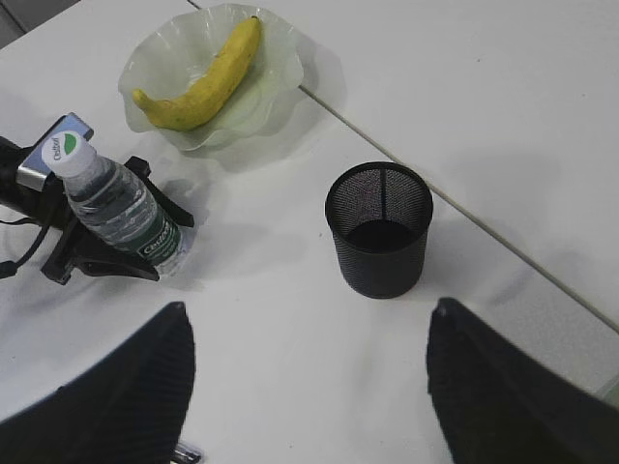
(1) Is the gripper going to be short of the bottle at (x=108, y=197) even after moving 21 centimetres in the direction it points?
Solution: Yes
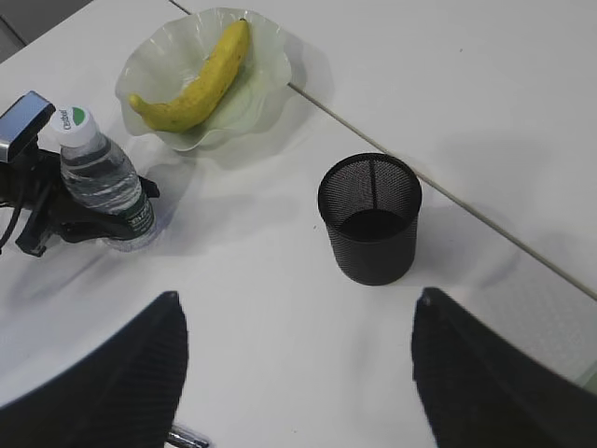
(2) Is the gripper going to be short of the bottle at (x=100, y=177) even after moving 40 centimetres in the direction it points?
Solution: No
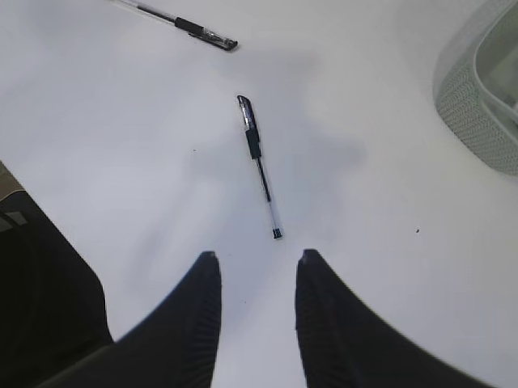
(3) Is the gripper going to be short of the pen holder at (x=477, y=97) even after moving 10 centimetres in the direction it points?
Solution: Yes
